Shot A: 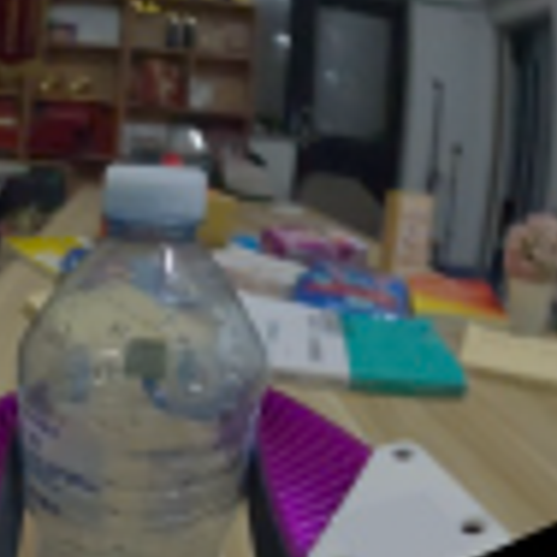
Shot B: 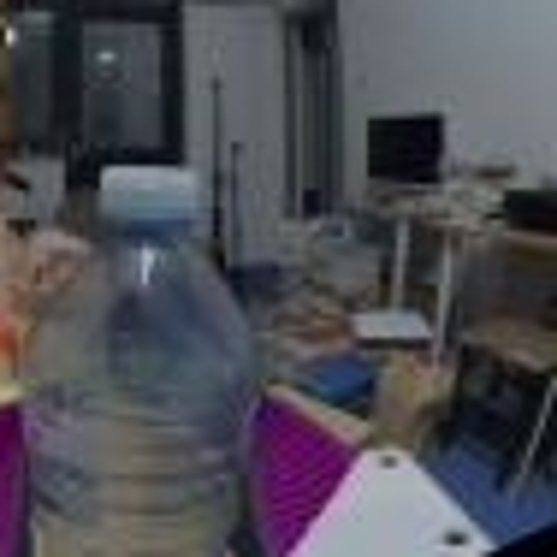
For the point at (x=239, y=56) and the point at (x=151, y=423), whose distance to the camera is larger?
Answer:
point at (x=239, y=56)
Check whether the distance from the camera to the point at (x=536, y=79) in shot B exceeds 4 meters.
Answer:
nope
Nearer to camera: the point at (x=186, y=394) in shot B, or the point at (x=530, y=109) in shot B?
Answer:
point at (x=186, y=394) in shot B
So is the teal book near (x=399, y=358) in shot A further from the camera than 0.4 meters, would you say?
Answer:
yep
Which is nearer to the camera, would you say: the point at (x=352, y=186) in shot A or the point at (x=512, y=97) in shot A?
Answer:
point at (x=352, y=186) in shot A
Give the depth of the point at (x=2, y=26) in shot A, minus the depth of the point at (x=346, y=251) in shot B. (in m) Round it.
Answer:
0.4
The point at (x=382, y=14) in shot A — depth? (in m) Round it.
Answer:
3.6
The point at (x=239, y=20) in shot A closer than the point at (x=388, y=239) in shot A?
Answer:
nope
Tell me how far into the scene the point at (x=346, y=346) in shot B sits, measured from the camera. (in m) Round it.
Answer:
2.1
